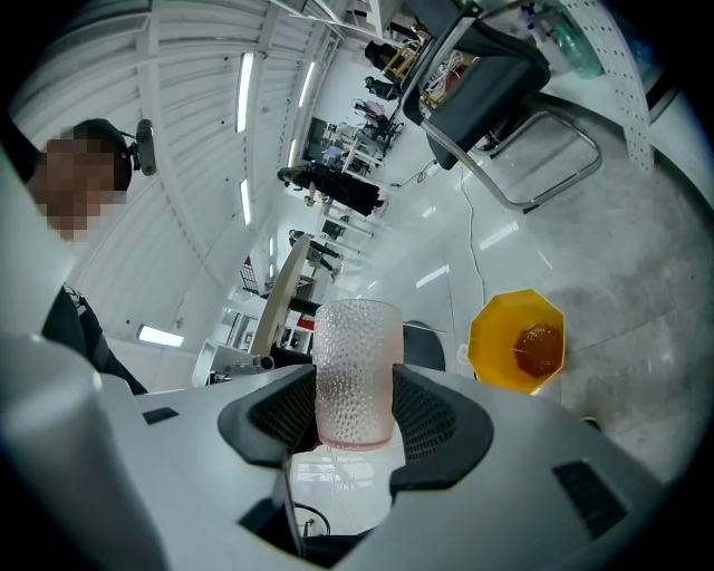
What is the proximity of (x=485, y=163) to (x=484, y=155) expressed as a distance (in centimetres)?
7.7

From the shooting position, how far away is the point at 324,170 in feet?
6.189

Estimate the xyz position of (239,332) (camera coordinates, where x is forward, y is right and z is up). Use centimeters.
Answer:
(336.4, -263.2, -123.7)

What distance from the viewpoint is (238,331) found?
332.5 centimetres

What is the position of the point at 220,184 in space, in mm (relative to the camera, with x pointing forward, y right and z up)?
(2469, -2543, 1810)

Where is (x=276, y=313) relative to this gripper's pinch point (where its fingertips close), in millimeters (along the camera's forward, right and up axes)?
(204, -145, -15)

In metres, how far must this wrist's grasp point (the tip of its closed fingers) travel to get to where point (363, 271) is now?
2.155

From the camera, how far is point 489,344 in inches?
14.29

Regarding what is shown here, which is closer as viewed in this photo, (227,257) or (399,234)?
(399,234)

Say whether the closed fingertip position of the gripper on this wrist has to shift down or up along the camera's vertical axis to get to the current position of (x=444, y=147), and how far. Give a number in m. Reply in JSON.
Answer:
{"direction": "up", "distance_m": 0.483}

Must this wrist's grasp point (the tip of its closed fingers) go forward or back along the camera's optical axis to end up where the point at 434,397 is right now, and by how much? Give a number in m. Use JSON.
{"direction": "back", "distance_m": 0.047}

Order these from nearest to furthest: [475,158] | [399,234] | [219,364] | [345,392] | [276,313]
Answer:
[345,392]
[219,364]
[276,313]
[475,158]
[399,234]

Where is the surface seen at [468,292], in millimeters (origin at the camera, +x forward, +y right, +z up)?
(684, 522, -62)

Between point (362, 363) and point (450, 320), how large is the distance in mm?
797

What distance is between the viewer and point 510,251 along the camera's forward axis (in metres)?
0.530

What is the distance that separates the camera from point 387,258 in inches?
64.83

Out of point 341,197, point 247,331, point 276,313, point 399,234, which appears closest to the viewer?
point 276,313

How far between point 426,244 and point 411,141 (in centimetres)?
209.6

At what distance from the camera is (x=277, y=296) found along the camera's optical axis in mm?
324

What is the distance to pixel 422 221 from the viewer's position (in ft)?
4.066

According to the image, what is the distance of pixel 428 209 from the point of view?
3.933ft

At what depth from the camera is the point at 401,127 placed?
2.816 m

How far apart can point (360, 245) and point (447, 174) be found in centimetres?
185.6

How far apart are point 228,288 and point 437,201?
4.835 meters

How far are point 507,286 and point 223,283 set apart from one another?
16.725 feet

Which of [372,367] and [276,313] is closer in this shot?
[372,367]

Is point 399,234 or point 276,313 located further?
point 399,234
